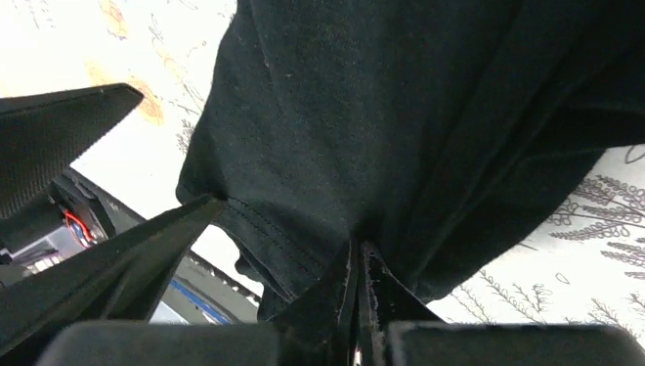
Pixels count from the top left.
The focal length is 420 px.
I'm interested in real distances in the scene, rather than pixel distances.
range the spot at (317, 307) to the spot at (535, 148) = 5.8 centimetres
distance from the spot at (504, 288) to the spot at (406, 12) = 8.5 centimetres
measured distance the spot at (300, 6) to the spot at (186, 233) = 8.9 centimetres
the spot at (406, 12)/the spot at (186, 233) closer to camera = the spot at (406, 12)
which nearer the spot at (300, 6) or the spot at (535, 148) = the spot at (535, 148)
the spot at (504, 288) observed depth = 12.4 centimetres
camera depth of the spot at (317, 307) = 8.5 centimetres
